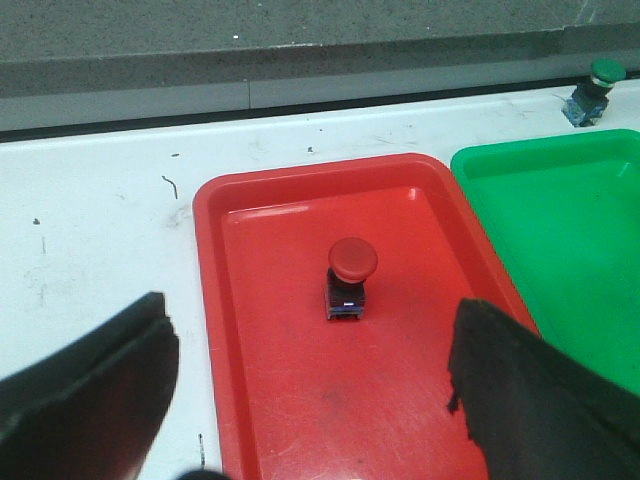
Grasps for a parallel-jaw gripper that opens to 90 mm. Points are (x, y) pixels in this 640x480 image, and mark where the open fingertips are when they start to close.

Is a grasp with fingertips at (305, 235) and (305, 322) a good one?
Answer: No

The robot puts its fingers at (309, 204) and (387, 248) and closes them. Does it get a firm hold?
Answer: No

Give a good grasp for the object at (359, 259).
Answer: [[313, 268], [384, 285]]

